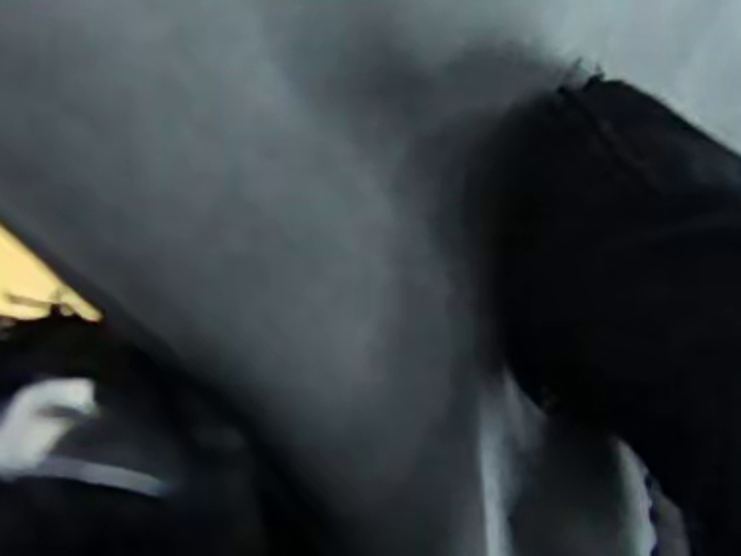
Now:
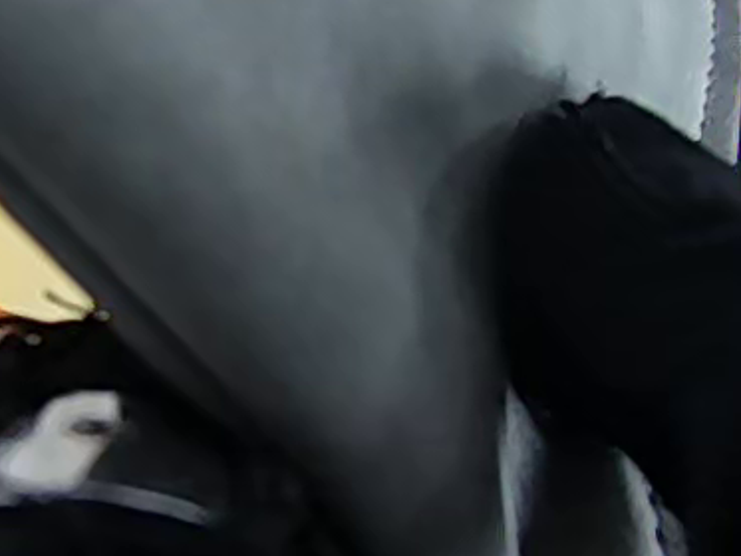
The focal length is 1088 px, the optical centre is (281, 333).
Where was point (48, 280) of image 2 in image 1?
hidden
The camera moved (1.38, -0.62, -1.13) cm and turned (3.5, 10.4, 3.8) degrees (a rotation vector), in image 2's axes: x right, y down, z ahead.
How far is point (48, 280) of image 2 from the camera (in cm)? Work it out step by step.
Same point in image 1: hidden, so can't triangulate
Estimated depth ≈ 59.9 cm
